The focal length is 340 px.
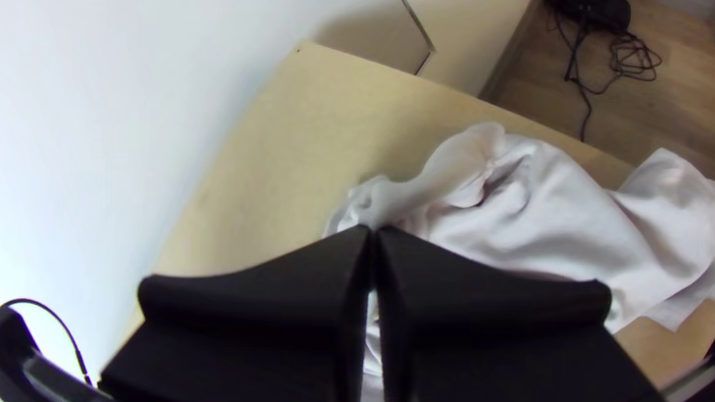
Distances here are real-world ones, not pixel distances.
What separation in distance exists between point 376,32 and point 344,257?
71.6 cm

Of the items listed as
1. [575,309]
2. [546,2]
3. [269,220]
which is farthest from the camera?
[546,2]

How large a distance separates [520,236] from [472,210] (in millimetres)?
43

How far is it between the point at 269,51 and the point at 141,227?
1.326ft

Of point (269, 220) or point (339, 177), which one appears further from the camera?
point (269, 220)

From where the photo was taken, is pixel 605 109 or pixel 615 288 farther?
pixel 605 109

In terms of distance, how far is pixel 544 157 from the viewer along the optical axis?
223 mm

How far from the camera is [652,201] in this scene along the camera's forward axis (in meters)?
0.160

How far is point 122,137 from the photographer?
439 millimetres

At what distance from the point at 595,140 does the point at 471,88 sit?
50.0 cm

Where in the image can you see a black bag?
(607,2)

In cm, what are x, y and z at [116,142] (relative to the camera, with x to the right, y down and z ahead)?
(-39.0, -7.5, 43.5)

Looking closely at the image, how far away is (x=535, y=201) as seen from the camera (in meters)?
0.223

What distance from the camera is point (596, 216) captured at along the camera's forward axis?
18.6 cm

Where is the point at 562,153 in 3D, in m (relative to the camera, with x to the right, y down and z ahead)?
(0.152, -0.030, 0.216)

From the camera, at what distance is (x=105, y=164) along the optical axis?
43.7 cm

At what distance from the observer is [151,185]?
20.26 inches

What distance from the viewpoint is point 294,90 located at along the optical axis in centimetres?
46.9
